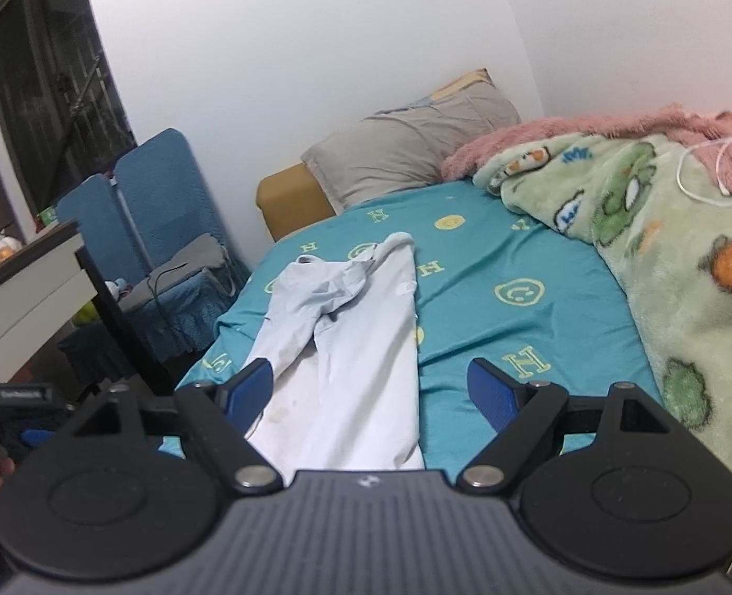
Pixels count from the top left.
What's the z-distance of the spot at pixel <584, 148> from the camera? Approx. 61.4 cm.
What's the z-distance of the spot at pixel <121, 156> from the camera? Approx. 135.0 cm.
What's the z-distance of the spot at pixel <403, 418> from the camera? Approx. 36.7 cm.
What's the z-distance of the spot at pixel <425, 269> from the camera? Approx. 67.3 cm.
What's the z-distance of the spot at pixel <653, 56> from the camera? Approx. 54.0 cm.
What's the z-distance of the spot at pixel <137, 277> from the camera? Approx. 142.9 cm.
